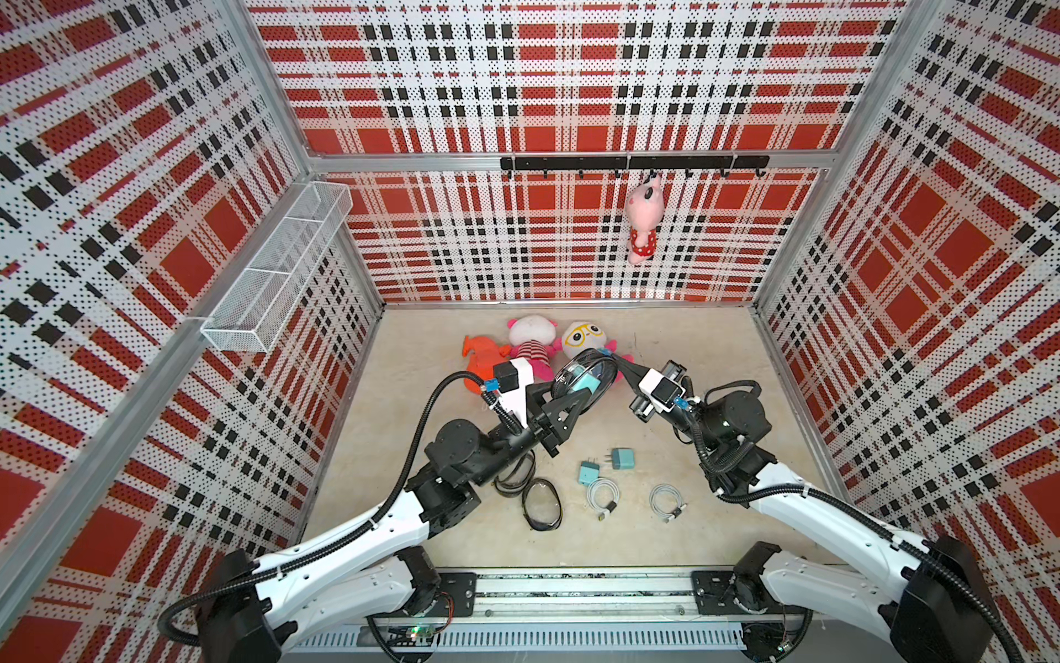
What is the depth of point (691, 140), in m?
0.90
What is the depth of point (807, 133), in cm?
88.5
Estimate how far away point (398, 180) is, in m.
0.96
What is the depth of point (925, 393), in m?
0.73
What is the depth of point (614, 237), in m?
1.12
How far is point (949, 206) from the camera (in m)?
0.68
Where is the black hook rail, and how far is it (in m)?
(571, 162), 0.903 m
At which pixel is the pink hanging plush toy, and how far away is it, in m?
(645, 200), 0.914 m
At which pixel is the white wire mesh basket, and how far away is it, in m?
(293, 248), 0.813 m
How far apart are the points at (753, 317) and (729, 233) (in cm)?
28.5
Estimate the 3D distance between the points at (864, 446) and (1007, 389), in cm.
31.7
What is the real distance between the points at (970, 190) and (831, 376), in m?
0.47
